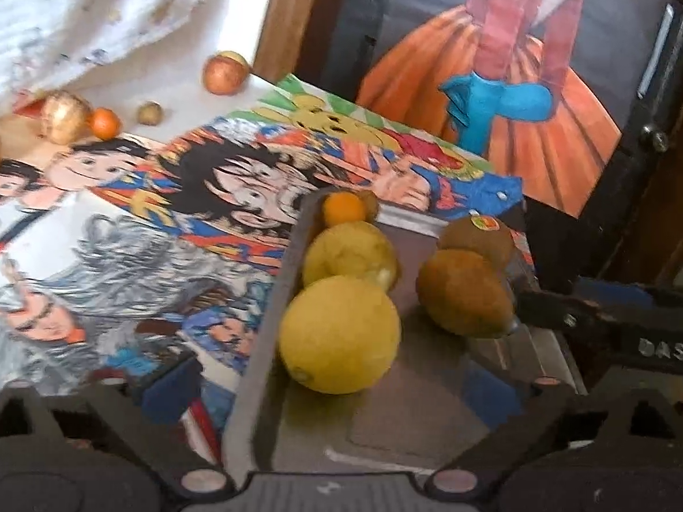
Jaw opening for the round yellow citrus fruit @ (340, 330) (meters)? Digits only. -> 0.055
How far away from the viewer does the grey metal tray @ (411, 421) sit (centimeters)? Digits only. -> 19.8
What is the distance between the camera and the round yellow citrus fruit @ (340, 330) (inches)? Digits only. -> 7.1
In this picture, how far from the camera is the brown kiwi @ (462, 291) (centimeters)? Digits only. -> 23.5
